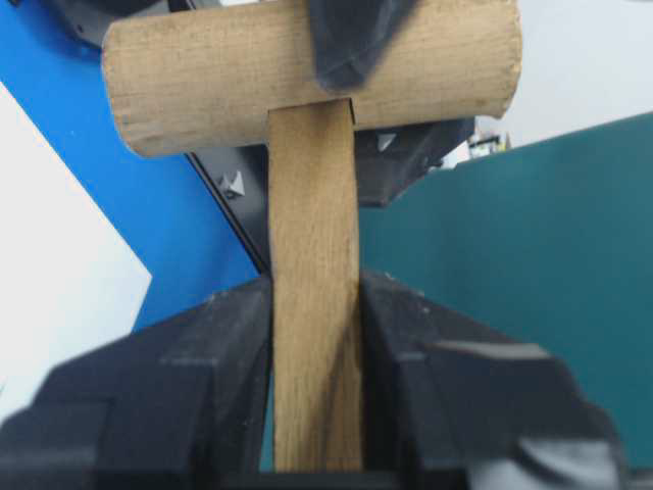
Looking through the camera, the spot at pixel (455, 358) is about 82 mm away.
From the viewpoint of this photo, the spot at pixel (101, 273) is 460 mm away.
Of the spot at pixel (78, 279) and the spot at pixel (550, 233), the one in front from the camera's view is the spot at pixel (78, 279).
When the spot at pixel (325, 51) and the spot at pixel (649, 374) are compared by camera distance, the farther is the spot at pixel (649, 374).
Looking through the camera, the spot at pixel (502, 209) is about 591 mm away.
